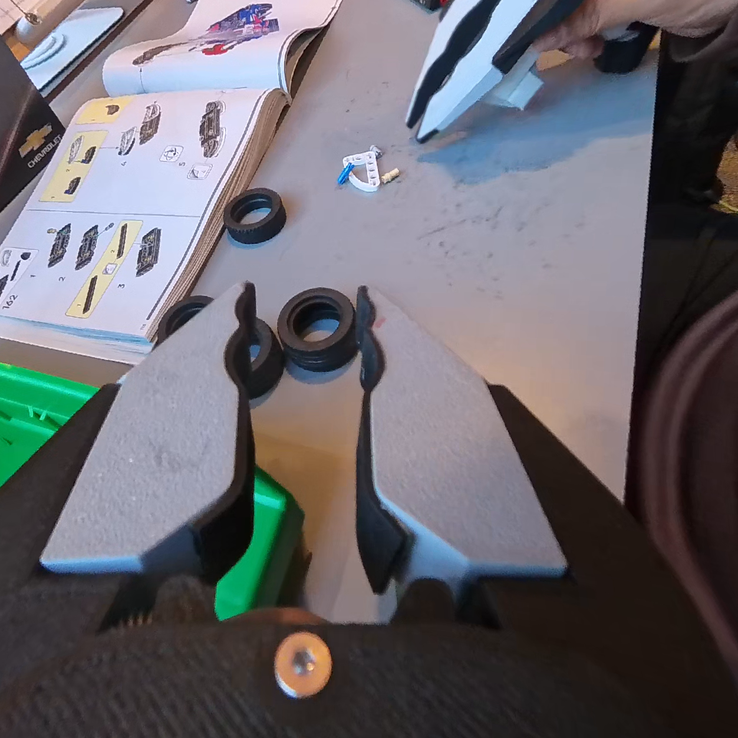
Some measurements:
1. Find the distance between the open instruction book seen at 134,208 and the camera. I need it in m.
0.326 m
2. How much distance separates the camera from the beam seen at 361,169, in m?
0.336 m
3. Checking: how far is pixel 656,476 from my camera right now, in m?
0.238 m
